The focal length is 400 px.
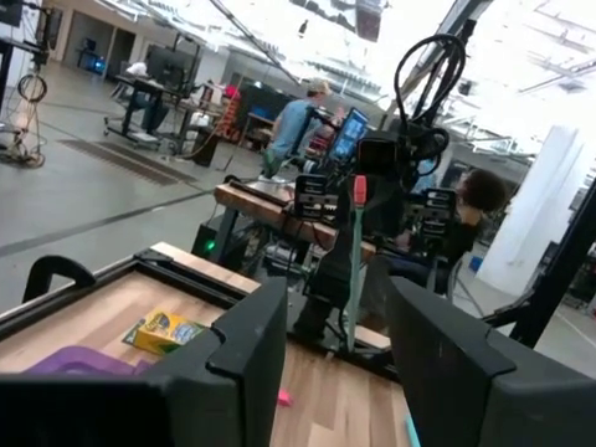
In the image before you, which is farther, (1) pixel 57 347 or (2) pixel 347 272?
(2) pixel 347 272

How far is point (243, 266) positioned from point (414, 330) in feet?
8.23

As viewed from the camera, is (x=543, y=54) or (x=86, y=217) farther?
(x=543, y=54)

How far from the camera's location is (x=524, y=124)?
15.936ft

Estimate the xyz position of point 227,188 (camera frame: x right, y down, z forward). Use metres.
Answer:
(-0.325, -0.164, 1.880)

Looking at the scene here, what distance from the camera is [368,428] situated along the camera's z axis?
609mm

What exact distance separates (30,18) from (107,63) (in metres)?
2.17

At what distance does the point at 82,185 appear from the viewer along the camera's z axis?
3.68 m

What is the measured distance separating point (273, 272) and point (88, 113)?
4755mm

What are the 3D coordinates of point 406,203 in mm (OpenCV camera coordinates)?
(128, -24, 470)

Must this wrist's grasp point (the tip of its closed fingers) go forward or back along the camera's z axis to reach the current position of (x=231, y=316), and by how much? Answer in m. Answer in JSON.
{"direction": "back", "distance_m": 0.030}

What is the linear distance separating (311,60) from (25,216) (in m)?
3.79

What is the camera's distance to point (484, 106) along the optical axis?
16.207 feet

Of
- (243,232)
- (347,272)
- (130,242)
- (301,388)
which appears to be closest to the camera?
(301,388)

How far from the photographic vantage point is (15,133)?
371.4 centimetres

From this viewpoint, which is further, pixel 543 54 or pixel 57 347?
pixel 543 54

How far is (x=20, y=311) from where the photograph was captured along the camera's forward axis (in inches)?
21.86

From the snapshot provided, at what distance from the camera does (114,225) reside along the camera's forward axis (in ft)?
10.30

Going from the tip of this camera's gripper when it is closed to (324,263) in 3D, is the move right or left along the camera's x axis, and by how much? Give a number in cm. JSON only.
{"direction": "right", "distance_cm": 3.8}

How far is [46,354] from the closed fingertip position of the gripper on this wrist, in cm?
55.2

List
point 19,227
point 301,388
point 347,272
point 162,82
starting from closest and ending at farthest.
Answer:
point 301,388 < point 347,272 < point 19,227 < point 162,82

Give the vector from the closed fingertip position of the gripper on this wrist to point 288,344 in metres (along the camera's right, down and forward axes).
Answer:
(-0.030, 0.209, 0.648)

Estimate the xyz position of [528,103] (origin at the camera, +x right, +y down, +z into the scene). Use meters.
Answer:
(2.806, -1.458, 4.806)

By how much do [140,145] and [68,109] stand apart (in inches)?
45.08

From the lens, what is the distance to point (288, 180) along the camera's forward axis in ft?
7.82

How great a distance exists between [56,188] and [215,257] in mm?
2193

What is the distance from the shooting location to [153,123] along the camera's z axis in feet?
18.75
